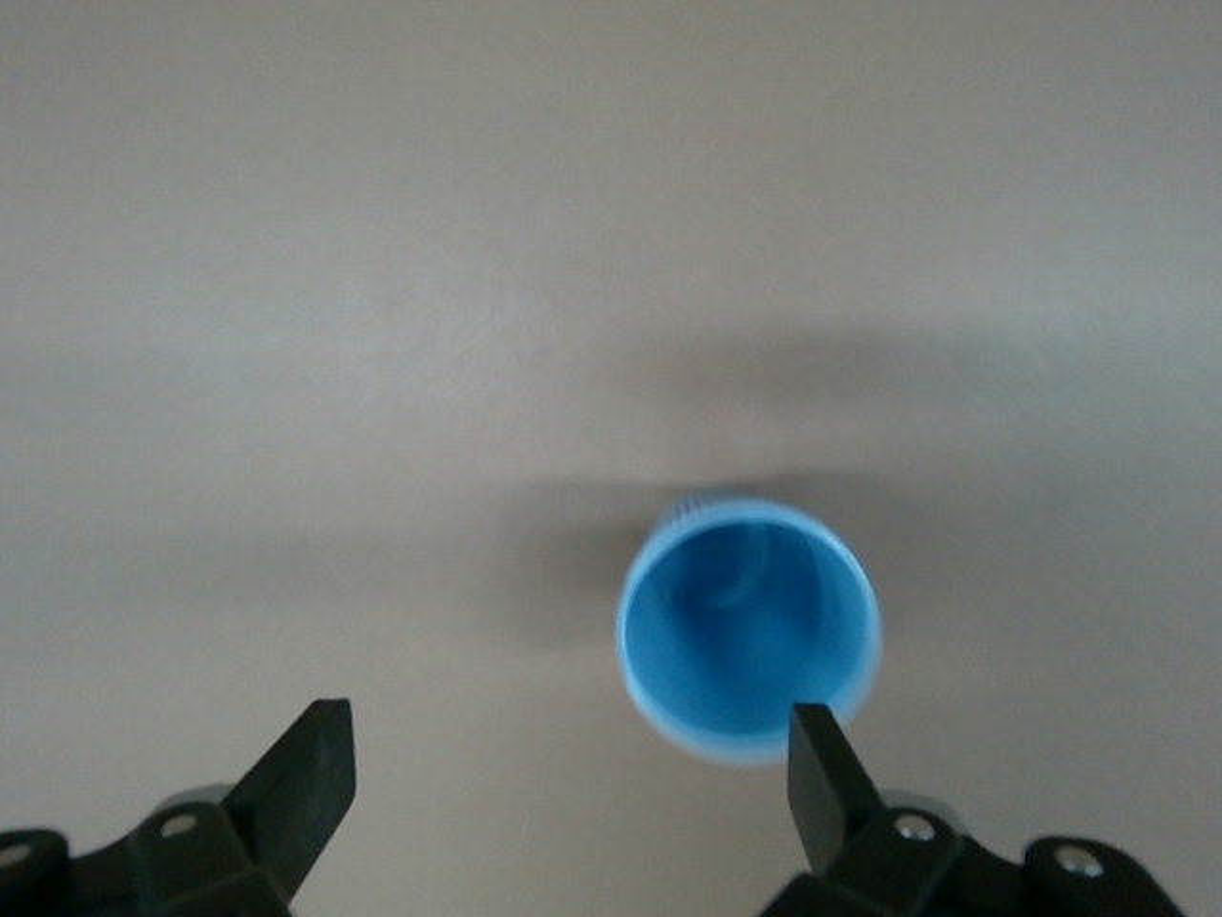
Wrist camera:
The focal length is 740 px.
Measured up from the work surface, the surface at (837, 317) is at 0 mm.
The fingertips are 171 mm off the work surface.
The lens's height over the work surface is 325 mm.
